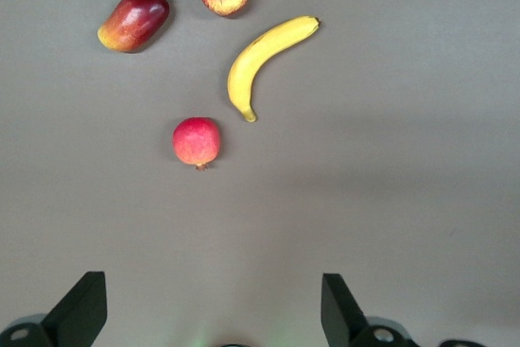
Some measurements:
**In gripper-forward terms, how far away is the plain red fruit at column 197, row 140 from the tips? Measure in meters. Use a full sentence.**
Along the tool axis, the plain red fruit at column 197, row 140 sits beyond the tool tip by 0.415 m.

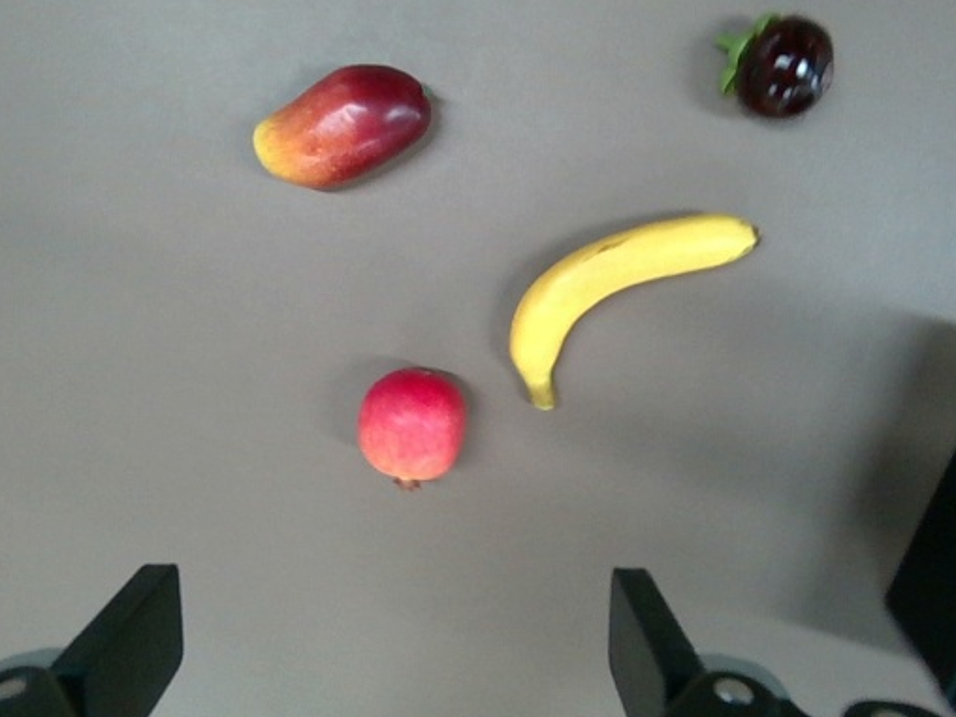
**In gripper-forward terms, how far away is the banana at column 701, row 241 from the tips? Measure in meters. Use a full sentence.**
Along the tool axis, the banana at column 701, row 241 sits beyond the tool tip by 0.321 m.

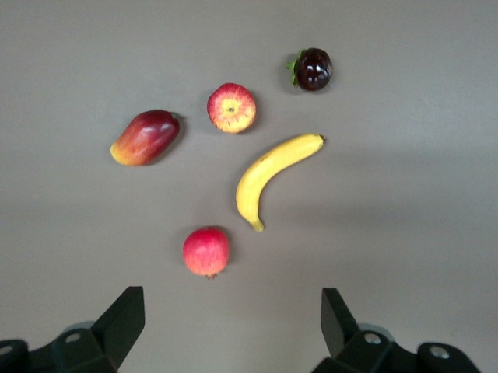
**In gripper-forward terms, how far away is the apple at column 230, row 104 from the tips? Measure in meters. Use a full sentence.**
Along the tool axis, the apple at column 230, row 104 sits beyond the tool tip by 0.290 m.

